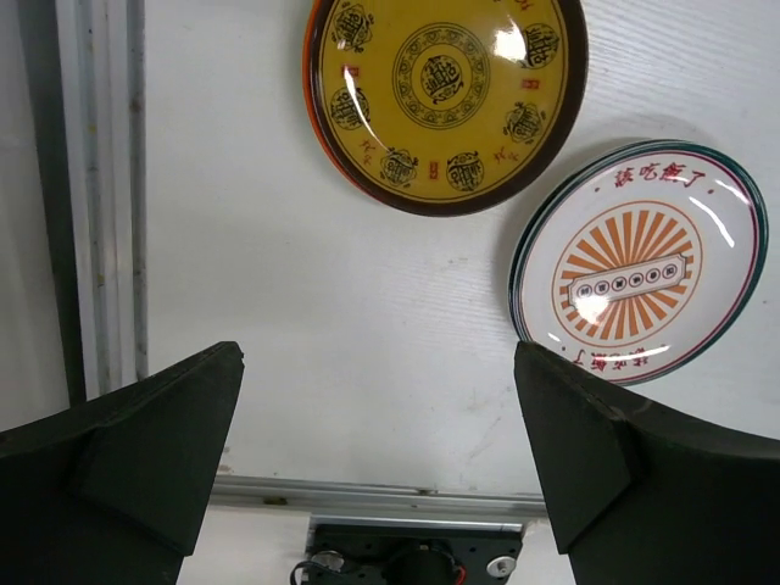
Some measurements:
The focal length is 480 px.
- left/right shift for the metal rail @ [104, 183]: left by 18.2cm
- left/right shift for the yellow patterned plate @ [445, 92]: right by 3.5cm
- fingertips to the white sunburst plate @ [638, 280]: 26.2cm
